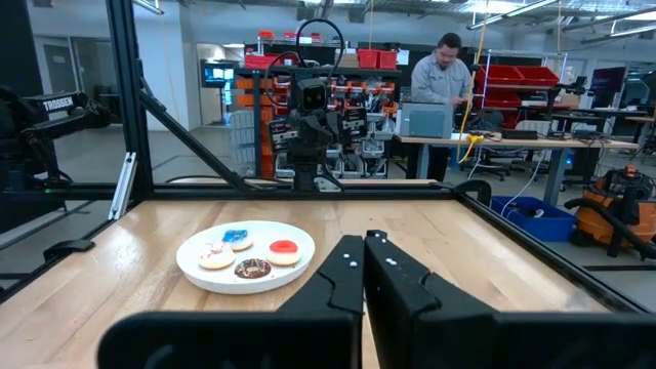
The distance from the camera to the point at (372,276) is 86 millimetres.
The distance from the camera to the point at (363,19) is 4681 millimetres.
The distance from the camera to the point at (239,165) is 2686 millimetres.
The distance from the camera to the point at (240,207) is 698 millimetres.
The distance from the camera to the point at (177,290) is 406 millimetres.
The distance from the camera to the point at (593,21) is 4524 millimetres.
The depth of the point at (170,186) is 763 millimetres.
The distance of the point at (177,290) from the point at (240,207) is about 304 millimetres.
